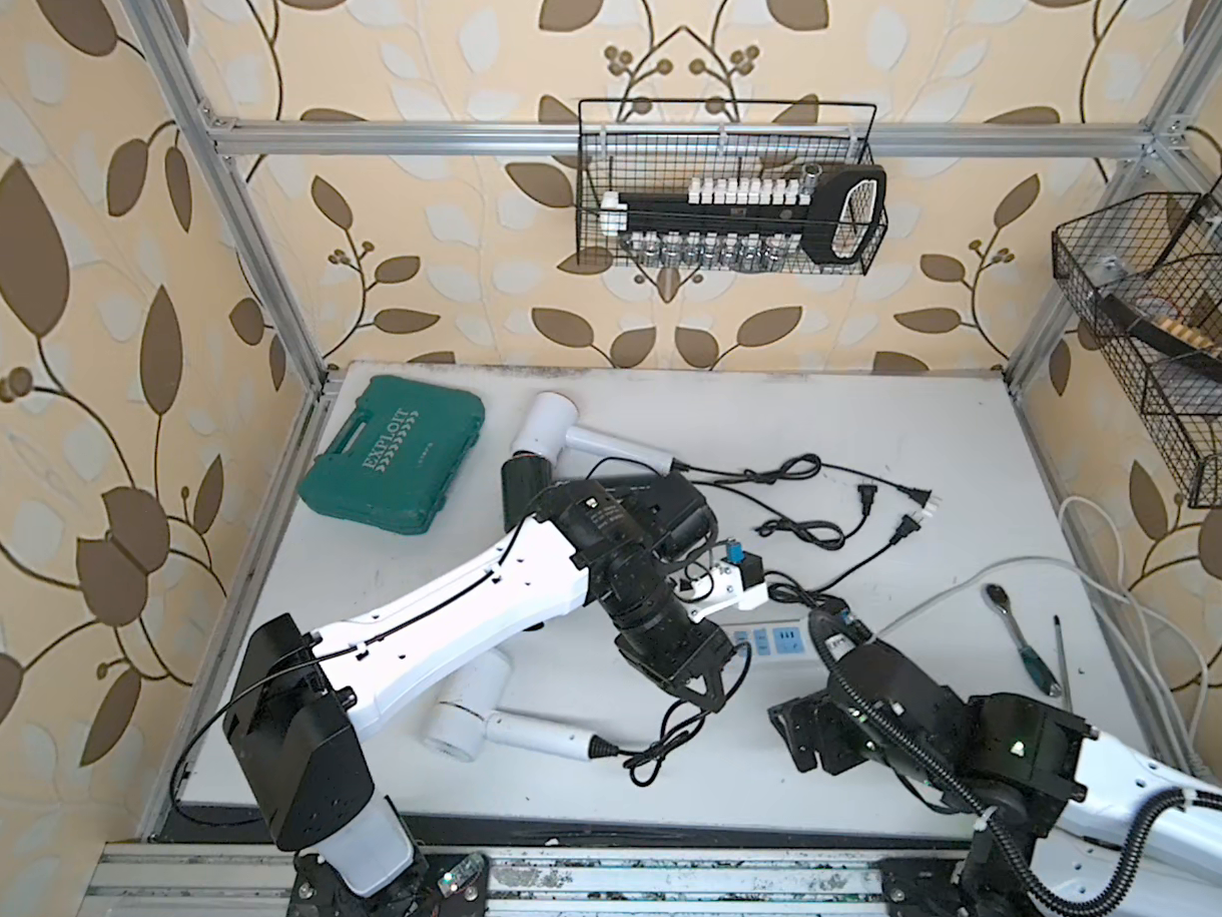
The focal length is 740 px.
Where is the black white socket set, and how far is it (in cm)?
(829, 212), 84.8 cm
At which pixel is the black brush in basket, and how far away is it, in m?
(1189, 348), 0.753 m
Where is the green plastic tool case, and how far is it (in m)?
(393, 463), 1.054 m
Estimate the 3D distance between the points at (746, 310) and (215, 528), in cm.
83.4
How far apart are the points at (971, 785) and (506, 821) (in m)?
0.508
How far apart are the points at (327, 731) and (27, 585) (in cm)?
47.6
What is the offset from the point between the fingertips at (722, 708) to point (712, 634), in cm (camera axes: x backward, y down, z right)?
6.9, -8.6, -1.8
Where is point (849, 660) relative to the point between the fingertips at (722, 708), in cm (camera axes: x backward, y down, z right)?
8.7, -6.9, 9.2
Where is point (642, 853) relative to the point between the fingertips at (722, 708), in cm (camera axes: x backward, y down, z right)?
-9.0, 18.5, -7.2
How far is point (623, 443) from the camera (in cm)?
110.9
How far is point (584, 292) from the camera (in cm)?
113.4
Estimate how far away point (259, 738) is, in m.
0.466
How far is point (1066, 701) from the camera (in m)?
0.877
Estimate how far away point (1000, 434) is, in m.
1.159
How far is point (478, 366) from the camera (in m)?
1.250
